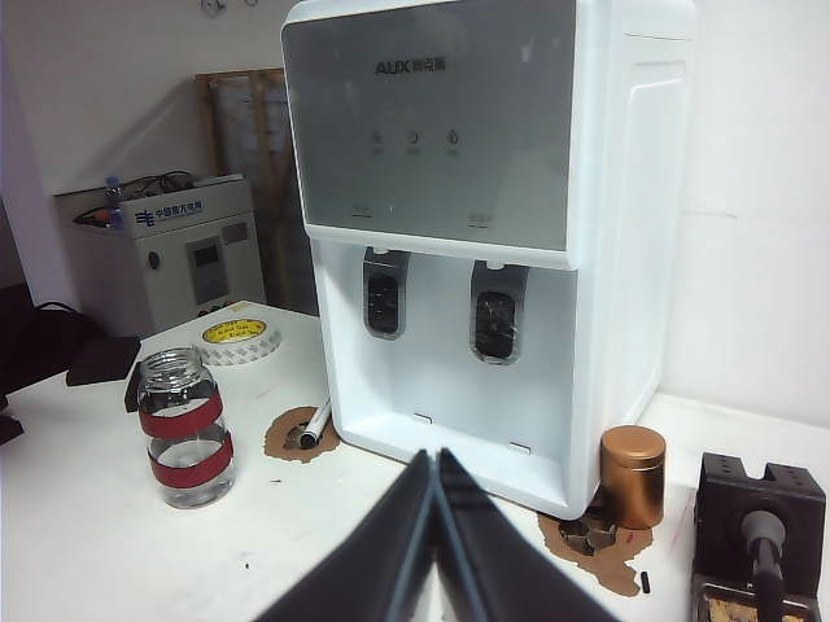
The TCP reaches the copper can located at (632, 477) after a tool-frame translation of 160 millimeters to the right, 255 millimeters down and 252 millimeters forward.
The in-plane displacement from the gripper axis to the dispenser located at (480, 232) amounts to 42 millimeters to the right and 81 millimeters down.
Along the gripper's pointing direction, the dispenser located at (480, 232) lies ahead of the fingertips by 303 millimeters.
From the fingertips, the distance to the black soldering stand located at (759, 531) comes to 334 millimeters.
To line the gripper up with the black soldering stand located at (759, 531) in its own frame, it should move 201 millimeters to the right and 208 millimeters down.
